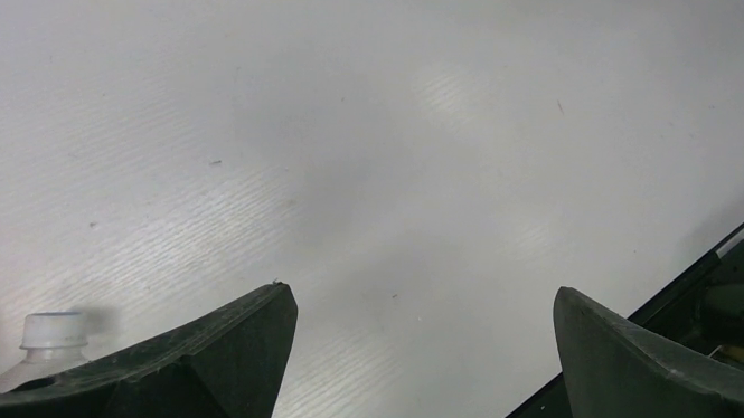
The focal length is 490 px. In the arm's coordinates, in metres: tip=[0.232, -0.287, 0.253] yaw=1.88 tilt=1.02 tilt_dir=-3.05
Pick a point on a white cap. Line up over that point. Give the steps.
White cap: pixel (53, 330)
Where the gripper would land: (328, 290)
Gap right in the picture ≈ -0.163 m
Gap up in the picture ≈ -0.025 m
Picture right, in the arm's axes = (cos(yaw), sin(yaw)) = (cos(1.88), sin(1.88)) = (-0.304, 0.953)
Picture up, in the arm's axes = (-sin(yaw), cos(yaw)) = (-0.953, -0.304)
Move = gap right × picture right + gap up × picture up = -0.163 × (-0.304, 0.953) + (-0.025) × (-0.953, -0.304) = (0.073, -0.148) m
Goal = tip + move = (0.232, -0.287) + (0.073, -0.148) = (0.305, -0.435) m
Length of the move = √(0.073² + (-0.148)²) = 0.165 m
Lined up before moving (within 0.02 m)? 0.165 ≥ 0.02, so no
